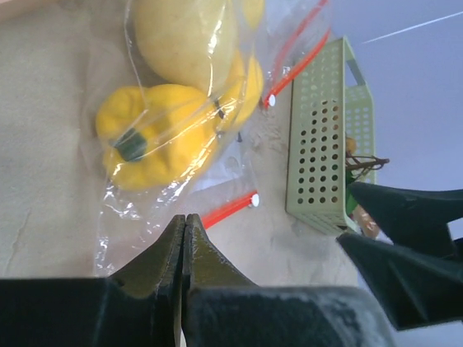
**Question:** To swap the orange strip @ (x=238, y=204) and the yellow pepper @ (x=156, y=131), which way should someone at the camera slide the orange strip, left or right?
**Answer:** left

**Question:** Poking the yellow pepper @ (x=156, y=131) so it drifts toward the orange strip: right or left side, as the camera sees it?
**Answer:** left

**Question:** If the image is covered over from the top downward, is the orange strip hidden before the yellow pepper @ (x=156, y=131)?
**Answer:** no

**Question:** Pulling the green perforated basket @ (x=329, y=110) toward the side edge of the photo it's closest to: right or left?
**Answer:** right

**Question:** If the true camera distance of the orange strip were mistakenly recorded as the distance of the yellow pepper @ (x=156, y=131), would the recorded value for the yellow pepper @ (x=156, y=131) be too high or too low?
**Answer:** too high

